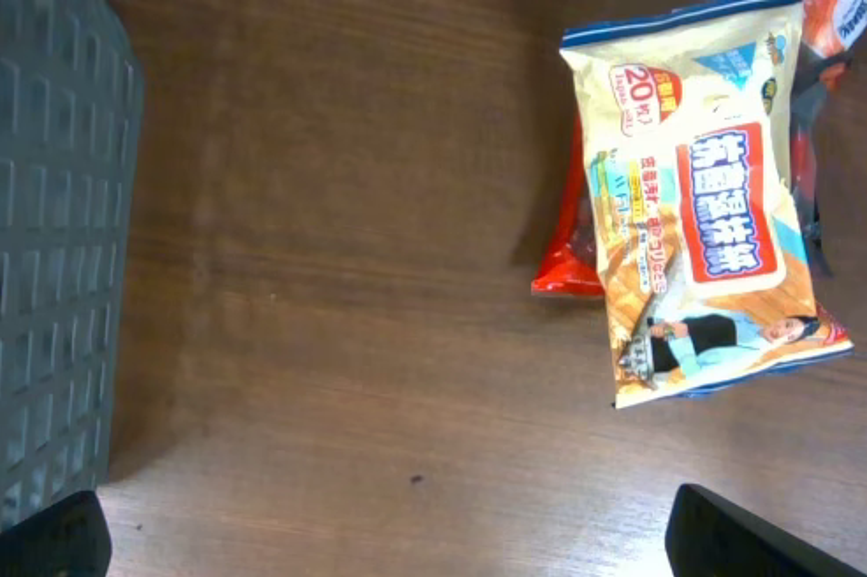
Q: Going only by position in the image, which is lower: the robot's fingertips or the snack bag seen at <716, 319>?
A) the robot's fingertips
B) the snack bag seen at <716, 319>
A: A)
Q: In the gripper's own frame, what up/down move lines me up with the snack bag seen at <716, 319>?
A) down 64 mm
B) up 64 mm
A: A)
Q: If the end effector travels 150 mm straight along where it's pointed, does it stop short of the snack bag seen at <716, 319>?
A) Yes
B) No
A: A)
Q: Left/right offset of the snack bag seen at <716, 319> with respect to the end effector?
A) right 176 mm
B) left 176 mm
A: A)
